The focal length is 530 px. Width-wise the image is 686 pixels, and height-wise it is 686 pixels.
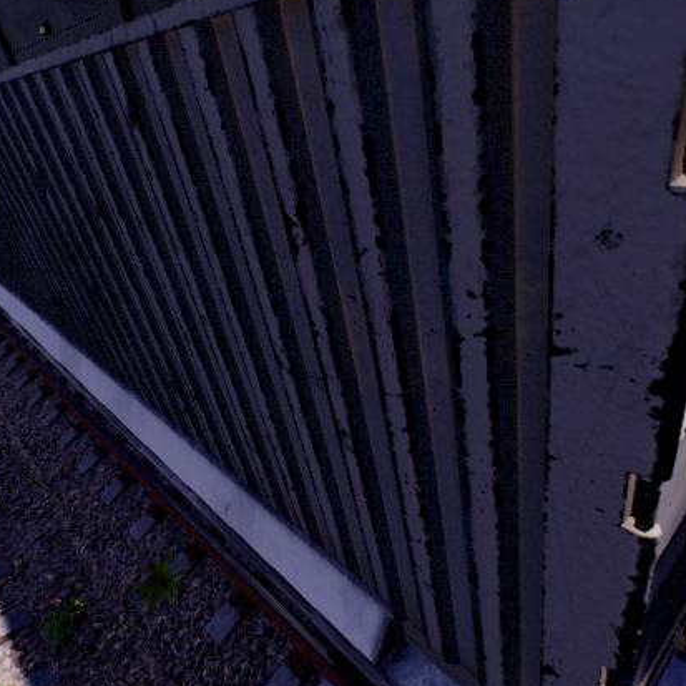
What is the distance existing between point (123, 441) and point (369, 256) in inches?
241

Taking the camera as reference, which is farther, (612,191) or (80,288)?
(80,288)

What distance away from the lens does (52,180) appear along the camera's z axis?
2997 mm

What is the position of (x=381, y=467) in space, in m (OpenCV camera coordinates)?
(0.13, 0.45, 1.92)

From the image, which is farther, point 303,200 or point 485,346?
point 303,200

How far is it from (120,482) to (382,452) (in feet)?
16.5

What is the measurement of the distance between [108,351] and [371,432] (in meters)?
3.22

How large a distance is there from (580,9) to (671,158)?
0.75 ft

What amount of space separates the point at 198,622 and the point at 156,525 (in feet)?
4.12

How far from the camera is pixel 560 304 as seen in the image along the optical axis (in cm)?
97

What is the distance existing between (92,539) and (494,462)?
5.39 meters

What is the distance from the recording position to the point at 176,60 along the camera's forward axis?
156 centimetres

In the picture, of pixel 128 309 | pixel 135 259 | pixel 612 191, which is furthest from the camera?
pixel 128 309

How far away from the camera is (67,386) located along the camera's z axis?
315 inches

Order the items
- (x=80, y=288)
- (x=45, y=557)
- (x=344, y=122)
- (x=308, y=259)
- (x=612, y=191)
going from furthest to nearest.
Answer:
(x=45, y=557) → (x=80, y=288) → (x=308, y=259) → (x=344, y=122) → (x=612, y=191)

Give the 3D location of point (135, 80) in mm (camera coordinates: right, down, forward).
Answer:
(-722, -906, 1791)

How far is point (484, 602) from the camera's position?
1.80m

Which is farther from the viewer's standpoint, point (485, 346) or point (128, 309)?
point (128, 309)

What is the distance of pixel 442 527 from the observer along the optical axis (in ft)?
5.96

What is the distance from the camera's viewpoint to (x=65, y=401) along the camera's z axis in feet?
24.8

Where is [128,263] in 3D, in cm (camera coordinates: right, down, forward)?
(-117, -43, 280)

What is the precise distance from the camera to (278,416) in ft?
7.68

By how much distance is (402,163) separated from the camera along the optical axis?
3.81ft
